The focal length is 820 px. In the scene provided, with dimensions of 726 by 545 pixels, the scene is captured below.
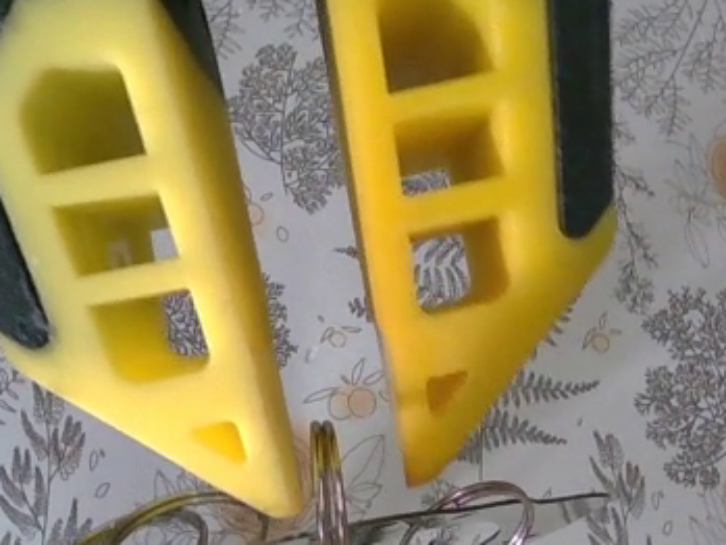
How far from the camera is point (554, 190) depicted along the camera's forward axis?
8.5cm

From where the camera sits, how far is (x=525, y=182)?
84 millimetres

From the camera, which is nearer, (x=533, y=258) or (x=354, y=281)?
(x=533, y=258)

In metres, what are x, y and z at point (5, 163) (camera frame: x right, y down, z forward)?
(-0.035, -0.011, 0.078)

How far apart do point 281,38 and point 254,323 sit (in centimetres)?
27.1

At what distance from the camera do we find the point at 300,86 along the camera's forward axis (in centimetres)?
33.2

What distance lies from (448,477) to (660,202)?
0.506 feet

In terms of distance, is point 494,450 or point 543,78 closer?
point 543,78

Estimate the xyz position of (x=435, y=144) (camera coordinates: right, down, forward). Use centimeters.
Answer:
(0.8, -1.4, 8.8)

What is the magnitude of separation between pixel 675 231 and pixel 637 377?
0.228 ft

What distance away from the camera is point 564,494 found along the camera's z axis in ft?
0.967

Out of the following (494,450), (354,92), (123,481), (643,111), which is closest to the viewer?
(354,92)

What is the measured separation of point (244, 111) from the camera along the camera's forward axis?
32.3 centimetres

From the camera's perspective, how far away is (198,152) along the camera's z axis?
81 mm

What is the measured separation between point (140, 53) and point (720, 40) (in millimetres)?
382

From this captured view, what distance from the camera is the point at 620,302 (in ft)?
1.081

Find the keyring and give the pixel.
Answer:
(331, 464)

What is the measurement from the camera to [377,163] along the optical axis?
0.080 metres
